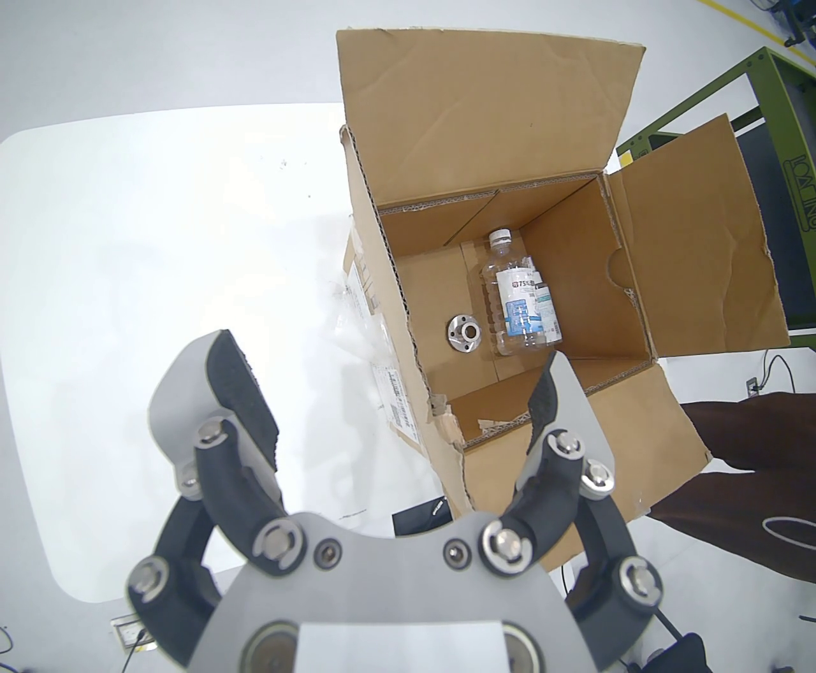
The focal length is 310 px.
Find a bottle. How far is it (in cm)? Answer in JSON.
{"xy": [516, 299], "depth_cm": 41.4}
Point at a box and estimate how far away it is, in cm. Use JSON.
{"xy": [485, 115], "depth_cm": 25.3}
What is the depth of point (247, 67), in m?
1.02
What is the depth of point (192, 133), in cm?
38.5
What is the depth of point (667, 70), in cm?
159.4
